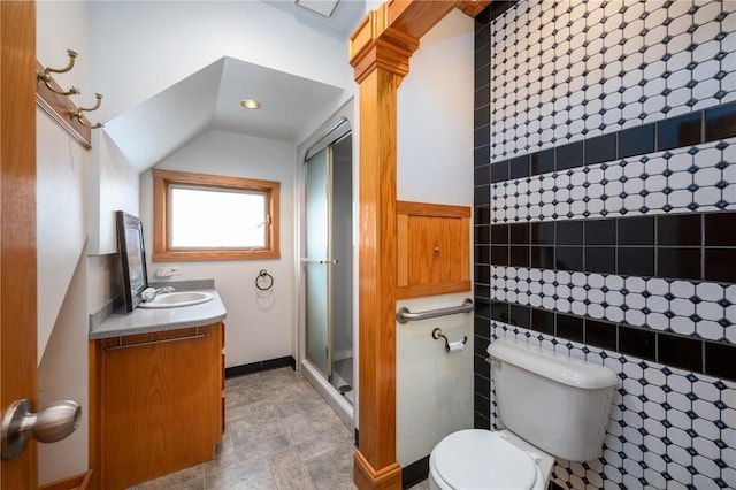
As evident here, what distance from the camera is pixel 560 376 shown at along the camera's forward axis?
1.12 meters

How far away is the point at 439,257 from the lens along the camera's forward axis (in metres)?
1.58

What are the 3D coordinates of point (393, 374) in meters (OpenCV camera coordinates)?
(0.12, 0.61, 1.39)

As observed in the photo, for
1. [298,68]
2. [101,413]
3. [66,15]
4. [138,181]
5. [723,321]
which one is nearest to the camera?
[723,321]

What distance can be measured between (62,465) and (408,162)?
2.08 meters

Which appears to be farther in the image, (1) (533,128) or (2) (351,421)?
(2) (351,421)

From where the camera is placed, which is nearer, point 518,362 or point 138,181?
point 518,362

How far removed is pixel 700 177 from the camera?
0.98 meters

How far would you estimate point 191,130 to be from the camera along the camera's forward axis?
2.17 m

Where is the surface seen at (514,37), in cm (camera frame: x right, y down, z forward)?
(75, -107, 153)

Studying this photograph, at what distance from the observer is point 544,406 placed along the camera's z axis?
3.90 feet

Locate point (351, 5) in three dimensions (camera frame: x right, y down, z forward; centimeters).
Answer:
(-9, -135, 167)

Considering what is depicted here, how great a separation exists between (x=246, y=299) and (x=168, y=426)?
1.25 meters

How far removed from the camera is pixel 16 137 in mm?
436

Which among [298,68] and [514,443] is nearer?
[514,443]

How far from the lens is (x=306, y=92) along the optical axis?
1935 mm

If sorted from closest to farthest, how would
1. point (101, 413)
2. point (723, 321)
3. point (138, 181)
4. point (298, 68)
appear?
point (723, 321) → point (101, 413) → point (298, 68) → point (138, 181)

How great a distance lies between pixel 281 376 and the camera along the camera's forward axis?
270 centimetres

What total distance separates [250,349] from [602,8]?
319 cm

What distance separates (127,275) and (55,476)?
913 millimetres

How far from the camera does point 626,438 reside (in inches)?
45.3

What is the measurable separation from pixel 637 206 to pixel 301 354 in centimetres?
257

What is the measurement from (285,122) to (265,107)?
0.28m
